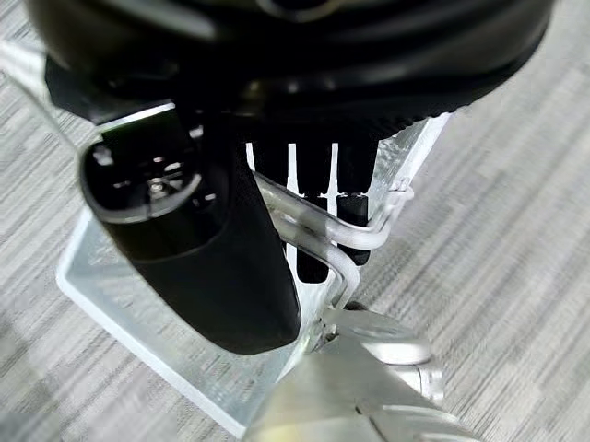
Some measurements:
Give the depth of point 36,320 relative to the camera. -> ~672 millimetres
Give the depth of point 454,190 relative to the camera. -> ~629 millimetres
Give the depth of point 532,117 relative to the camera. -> ~649 millimetres
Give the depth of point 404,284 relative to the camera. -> ~594 millimetres
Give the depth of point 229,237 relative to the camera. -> ~63 millimetres
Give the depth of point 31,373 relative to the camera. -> ~644 millimetres
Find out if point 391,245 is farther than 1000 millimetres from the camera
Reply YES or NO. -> NO
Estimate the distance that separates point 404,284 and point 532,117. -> ~504 millimetres
